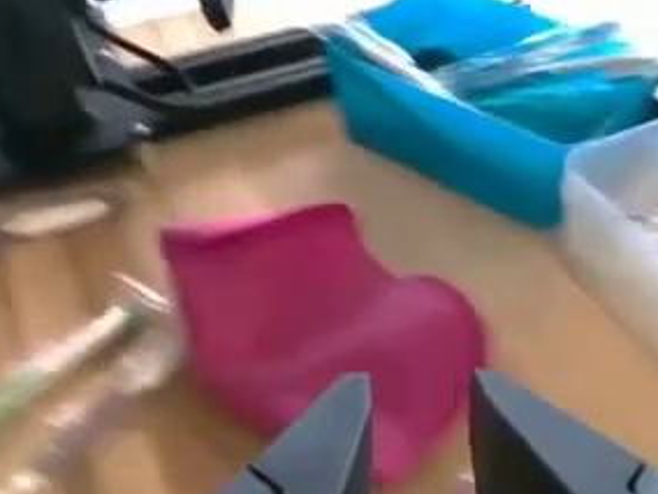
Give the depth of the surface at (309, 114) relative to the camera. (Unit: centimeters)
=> The camera is 53.5 centimeters from the surface at (309, 114).
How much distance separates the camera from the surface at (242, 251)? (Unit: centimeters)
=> The depth is 39.0 centimeters.
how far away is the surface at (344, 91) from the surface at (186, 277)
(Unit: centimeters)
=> ~17.4 centimeters
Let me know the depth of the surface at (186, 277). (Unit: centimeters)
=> Depth: 38.2 centimeters.
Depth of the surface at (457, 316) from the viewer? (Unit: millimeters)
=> 355 millimeters, roughly.
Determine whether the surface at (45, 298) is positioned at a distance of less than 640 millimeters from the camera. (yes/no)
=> Yes.
